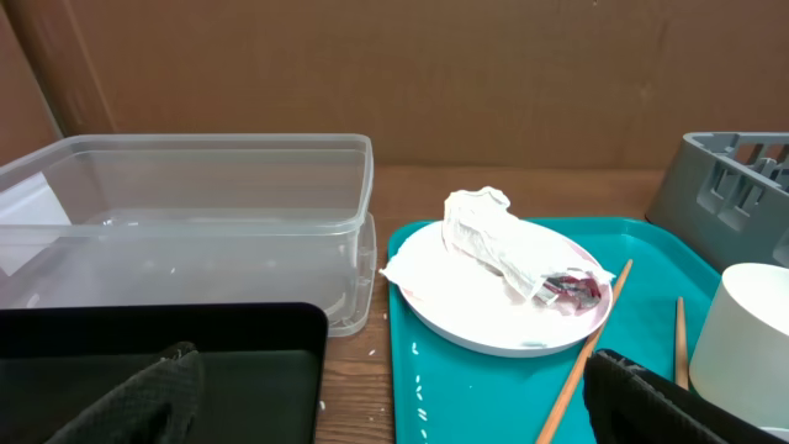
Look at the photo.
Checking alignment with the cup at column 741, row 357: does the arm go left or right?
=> right
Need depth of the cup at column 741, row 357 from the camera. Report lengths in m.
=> roughly 0.231m
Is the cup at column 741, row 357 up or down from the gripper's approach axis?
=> down
